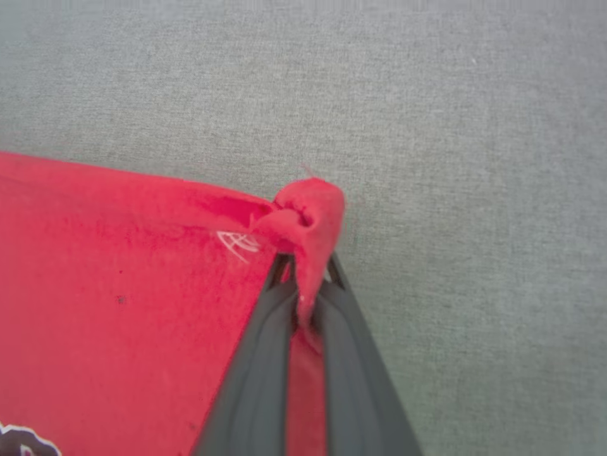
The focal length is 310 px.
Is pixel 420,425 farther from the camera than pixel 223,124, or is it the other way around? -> pixel 223,124
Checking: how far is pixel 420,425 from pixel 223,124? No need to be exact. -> about 189 millimeters
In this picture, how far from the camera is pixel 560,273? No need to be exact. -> about 145 millimeters
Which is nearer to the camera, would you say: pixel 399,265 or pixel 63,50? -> pixel 399,265
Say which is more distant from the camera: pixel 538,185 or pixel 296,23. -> pixel 296,23
